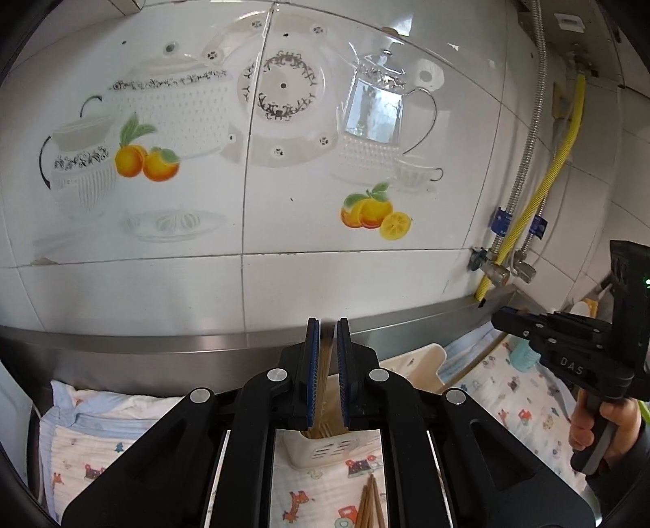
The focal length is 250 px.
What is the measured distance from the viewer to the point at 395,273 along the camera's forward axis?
33.5 centimetres

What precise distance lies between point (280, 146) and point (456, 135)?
220mm

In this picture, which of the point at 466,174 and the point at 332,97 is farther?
the point at 466,174

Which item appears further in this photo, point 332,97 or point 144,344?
point 144,344

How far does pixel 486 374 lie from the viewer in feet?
1.327

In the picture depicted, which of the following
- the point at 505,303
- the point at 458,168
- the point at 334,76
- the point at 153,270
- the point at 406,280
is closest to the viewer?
the point at 334,76

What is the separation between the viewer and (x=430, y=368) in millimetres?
282

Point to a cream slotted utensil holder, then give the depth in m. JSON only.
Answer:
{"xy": [325, 447], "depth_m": 0.188}

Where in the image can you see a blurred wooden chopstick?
[323,366]

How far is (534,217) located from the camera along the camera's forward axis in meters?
0.369

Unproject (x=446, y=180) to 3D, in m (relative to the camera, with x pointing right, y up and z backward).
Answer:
(0.154, 0.106, -0.286)

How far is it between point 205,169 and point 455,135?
28.5 cm

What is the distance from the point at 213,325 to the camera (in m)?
0.271

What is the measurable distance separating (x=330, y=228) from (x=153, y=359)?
264 mm

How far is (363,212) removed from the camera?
0.267m

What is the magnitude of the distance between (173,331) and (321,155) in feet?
0.851

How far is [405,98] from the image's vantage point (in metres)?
0.211

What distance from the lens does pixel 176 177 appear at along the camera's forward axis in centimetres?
17.8

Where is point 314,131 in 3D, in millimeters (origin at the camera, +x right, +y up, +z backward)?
(-12, 118, -204)
